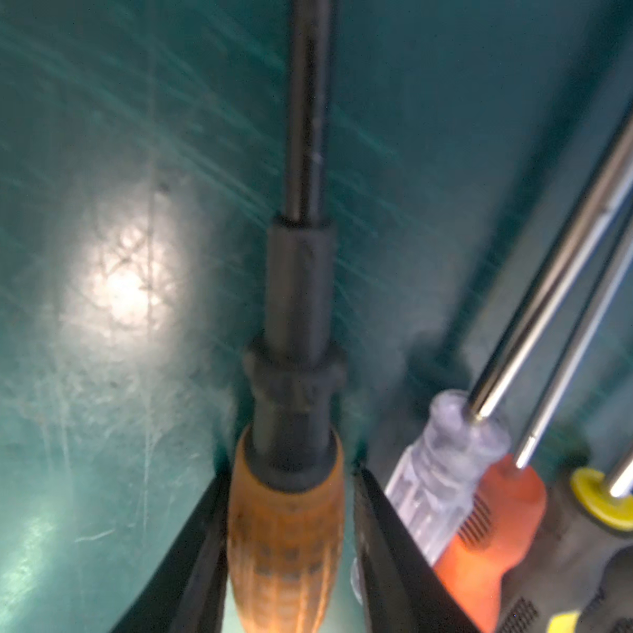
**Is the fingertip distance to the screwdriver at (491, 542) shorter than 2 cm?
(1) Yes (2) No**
2

